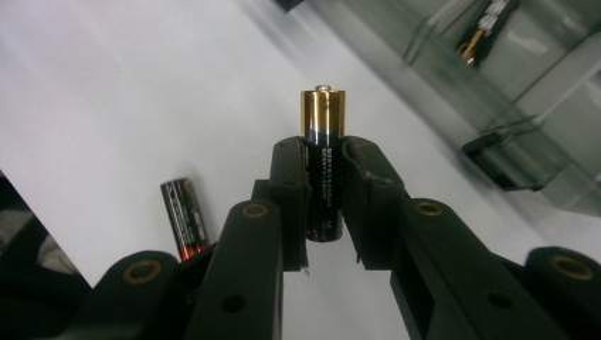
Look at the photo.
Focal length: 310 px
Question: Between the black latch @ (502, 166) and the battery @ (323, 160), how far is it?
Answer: Looks like 7.6 cm.

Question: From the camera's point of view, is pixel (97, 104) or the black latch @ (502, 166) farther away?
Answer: Pixel (97, 104) is more distant.

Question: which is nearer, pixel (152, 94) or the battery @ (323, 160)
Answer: The battery @ (323, 160) is closest.

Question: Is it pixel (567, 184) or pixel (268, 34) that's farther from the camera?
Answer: Pixel (268, 34) lies farther out.

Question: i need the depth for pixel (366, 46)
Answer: Around 14.7 cm.

